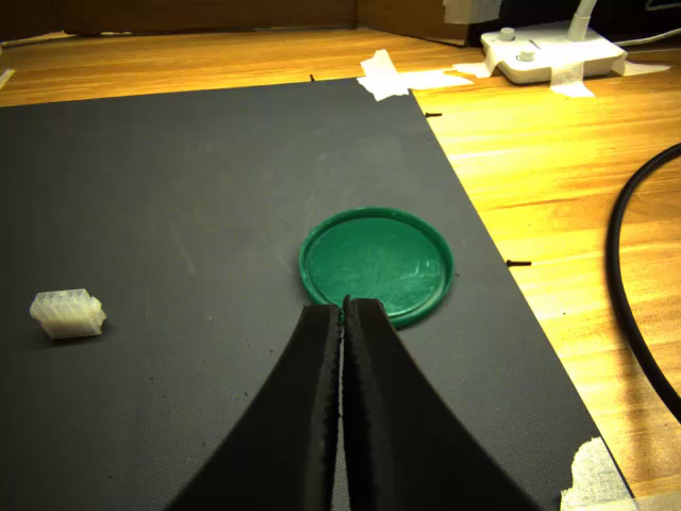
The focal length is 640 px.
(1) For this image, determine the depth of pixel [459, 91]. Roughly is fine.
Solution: Pixel [459, 91] sits about 18 inches away.
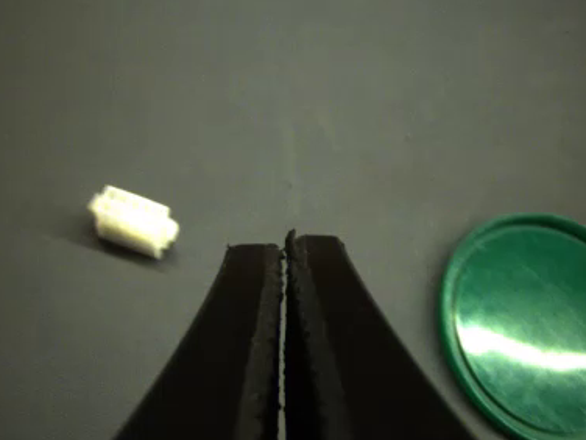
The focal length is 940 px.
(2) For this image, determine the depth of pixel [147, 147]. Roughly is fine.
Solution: Pixel [147, 147] sits about 13 inches away.
